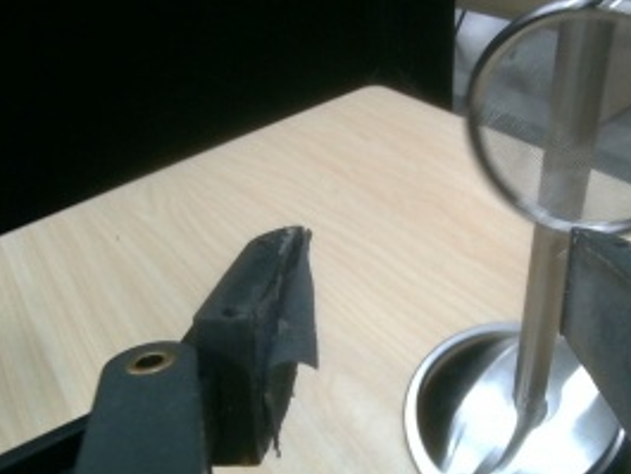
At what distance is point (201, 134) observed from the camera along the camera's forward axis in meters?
1.278

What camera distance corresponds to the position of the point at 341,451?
1.013 feet

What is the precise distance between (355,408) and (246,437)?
267 mm

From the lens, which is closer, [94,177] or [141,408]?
[141,408]

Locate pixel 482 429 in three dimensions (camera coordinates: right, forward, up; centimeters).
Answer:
(9.8, 29.6, -11.4)

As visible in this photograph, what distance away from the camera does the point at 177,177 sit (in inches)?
22.98

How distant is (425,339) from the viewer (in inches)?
14.17

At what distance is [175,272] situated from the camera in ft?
1.509

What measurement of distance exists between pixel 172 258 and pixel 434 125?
1.063 ft

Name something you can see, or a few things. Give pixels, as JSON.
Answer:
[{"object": "pole", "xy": [553, 239]}]

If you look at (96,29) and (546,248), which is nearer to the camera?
(546,248)

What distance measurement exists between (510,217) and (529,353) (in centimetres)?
21.8

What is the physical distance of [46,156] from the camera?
1.106 m

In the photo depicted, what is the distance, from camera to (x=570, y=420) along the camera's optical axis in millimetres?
288

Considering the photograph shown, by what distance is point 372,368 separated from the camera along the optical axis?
1.146 ft

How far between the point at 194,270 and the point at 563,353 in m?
0.300

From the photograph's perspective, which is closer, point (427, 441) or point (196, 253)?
point (427, 441)

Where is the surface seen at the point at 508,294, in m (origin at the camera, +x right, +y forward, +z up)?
(0.147, 0.378, -0.044)
